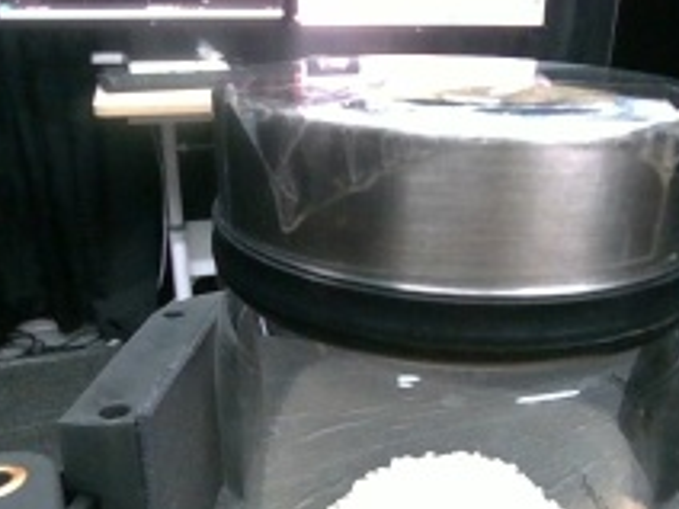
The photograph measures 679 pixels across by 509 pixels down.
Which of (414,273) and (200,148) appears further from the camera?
(200,148)

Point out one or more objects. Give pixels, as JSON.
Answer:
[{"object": "clear glass jar", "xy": [462, 446]}]

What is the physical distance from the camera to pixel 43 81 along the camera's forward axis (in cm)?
189.1

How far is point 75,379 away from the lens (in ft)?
0.75

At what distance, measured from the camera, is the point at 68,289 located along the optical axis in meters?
2.08

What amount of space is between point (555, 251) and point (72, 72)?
203.6 cm

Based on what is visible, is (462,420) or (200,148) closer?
(462,420)

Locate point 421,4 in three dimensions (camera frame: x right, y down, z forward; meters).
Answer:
(0.218, -0.656, 1.872)

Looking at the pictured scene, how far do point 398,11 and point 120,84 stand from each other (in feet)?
2.48

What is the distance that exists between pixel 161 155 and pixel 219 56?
303 millimetres

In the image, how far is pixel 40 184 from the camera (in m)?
1.98

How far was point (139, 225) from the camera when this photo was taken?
2.05 metres

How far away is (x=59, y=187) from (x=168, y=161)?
379mm

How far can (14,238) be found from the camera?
2007mm

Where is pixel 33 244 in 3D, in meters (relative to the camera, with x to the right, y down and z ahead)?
(-0.878, -0.025, 2.047)

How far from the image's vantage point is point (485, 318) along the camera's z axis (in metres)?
0.06

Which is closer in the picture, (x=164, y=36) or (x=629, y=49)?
(x=629, y=49)

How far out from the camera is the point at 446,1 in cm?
187.5
